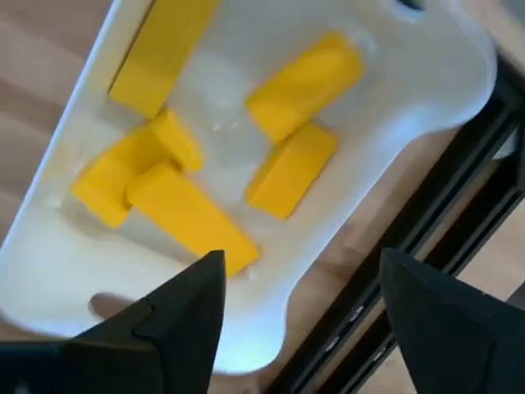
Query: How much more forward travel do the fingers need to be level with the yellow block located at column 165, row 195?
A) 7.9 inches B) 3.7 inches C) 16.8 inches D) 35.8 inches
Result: B
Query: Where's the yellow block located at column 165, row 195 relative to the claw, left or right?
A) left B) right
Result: A
